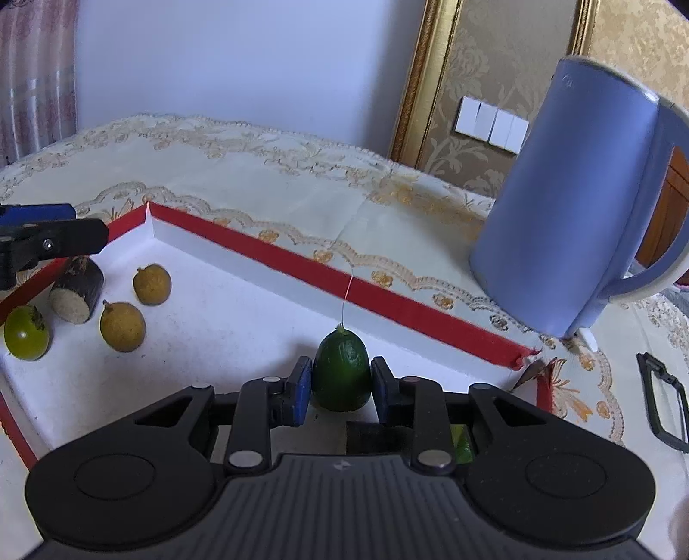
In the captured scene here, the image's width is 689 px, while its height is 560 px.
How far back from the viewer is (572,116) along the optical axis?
16.8cm

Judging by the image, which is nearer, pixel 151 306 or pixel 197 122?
pixel 151 306

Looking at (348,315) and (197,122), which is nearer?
(348,315)

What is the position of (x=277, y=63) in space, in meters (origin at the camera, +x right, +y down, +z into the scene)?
(-0.169, -0.596, 0.698)

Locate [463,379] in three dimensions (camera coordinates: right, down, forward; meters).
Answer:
(0.077, 0.058, 0.188)

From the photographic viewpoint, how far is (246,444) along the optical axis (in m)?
0.062

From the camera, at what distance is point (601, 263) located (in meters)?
0.192

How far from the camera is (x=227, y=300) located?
207 millimetres

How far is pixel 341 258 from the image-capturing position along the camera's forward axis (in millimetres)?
269

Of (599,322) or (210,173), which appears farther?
(210,173)

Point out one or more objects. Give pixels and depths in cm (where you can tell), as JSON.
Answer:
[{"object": "yellow-green fruit", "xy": [26, 332]}, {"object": "blue kettle", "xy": [572, 207], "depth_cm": 18.9}, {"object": "dark green lime", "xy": [341, 371], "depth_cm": 12.8}, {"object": "red-edged tray", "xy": [428, 312], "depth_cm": 18.6}, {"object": "worktop", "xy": [267, 172], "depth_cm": 37.9}]

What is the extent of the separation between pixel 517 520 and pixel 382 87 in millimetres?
864

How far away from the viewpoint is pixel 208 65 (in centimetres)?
70.7

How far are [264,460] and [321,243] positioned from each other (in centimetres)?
23.5

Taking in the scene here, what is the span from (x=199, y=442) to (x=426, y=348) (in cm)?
15.4

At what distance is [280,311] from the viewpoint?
208 mm

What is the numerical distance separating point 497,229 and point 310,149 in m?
0.330

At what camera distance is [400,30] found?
1.957 feet
